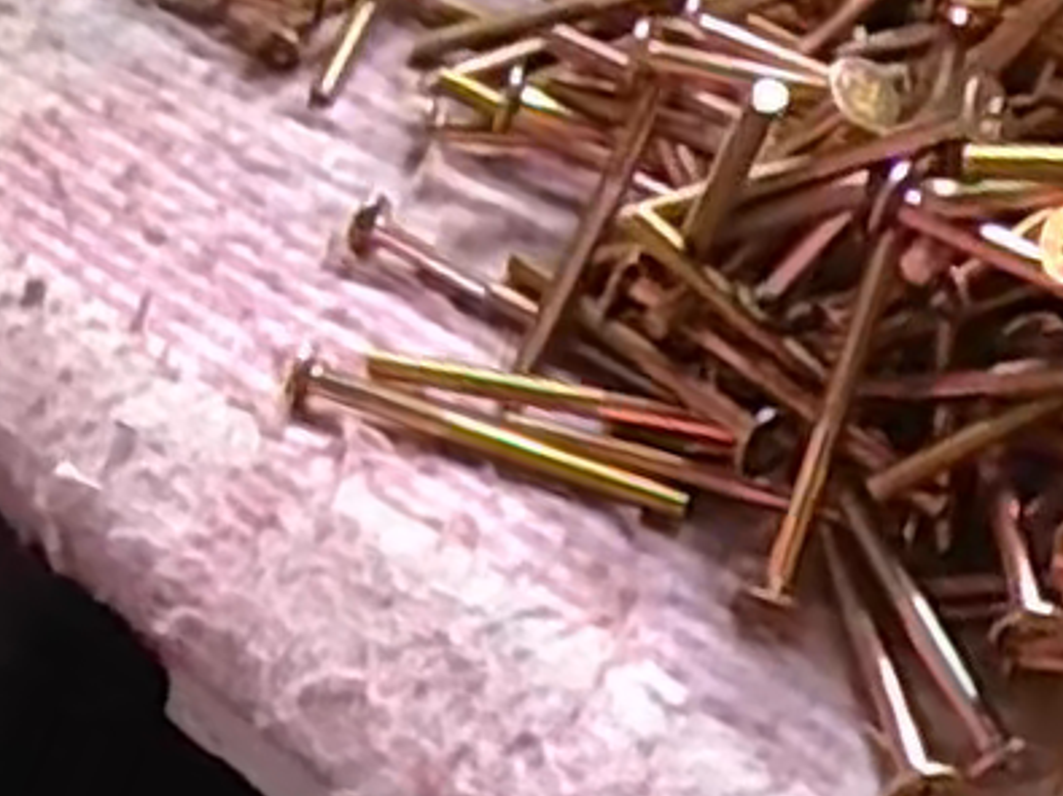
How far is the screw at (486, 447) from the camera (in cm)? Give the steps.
Endpoints: (285, 381), (690, 495)
True size ≈ 7.1 cm
Apparent size = √((690 − 285)² + (495 − 381)²) = 421 px
Focal length ≈ 1780 px
Depth = focal length × true size ÷ apparent size = 1780 × 7.1 ÷ 421 = 30.0 cm
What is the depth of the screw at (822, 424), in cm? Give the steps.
Endpoints: (899, 234), (765, 607)
True size ≈ 6.2 cm
Apparent size = √((899 − 765)² + (607 − 234)²) = 396 px
Depth = focal length × true size ÷ apparent size = 1780 × 6.2 ÷ 396 = 27.9 cm
